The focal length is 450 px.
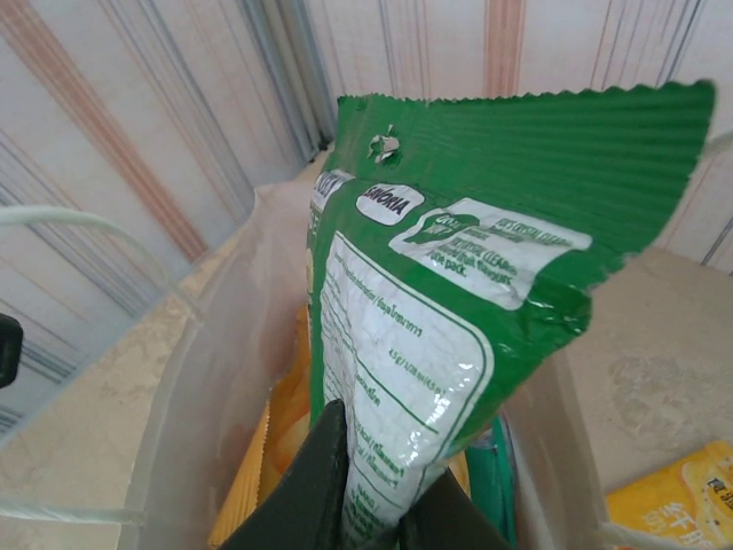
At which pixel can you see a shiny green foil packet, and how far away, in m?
[458,265], 0.066 m

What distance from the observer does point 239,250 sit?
0.739 feet

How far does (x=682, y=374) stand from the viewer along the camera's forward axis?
1.256 ft

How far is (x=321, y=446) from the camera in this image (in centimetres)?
7.2

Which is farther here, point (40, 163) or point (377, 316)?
point (40, 163)

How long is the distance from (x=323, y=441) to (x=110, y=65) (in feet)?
1.70

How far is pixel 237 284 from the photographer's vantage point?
0.24 meters

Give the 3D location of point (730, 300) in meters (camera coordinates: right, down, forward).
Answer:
(0.338, 0.026, 0.412)

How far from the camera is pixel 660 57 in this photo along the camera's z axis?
13.34 inches

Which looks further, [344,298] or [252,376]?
[252,376]

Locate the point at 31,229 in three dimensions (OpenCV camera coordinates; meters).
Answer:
(-0.348, -0.045, 0.468)

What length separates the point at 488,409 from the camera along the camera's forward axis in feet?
0.19

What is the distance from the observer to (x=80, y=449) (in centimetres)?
45.3

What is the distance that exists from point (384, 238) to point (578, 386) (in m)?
0.38

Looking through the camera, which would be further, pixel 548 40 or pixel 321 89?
pixel 321 89

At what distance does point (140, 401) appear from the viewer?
0.47 m

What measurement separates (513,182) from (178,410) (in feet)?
0.66

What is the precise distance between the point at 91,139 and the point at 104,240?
0.393 ft
